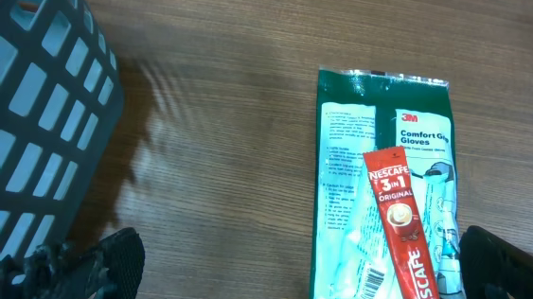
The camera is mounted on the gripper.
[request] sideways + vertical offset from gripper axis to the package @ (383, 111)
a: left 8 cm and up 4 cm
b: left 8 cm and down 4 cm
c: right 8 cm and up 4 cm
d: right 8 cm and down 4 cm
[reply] d
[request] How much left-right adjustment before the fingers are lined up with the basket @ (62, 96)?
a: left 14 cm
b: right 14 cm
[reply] a
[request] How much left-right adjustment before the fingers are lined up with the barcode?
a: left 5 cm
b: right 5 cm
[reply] b
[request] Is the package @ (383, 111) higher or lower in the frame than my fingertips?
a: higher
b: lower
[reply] a
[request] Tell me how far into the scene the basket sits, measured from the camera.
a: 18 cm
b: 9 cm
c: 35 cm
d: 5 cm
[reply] a
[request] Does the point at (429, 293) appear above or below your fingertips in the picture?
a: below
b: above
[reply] a
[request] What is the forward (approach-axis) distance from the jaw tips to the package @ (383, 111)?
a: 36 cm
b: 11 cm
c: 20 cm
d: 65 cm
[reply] c
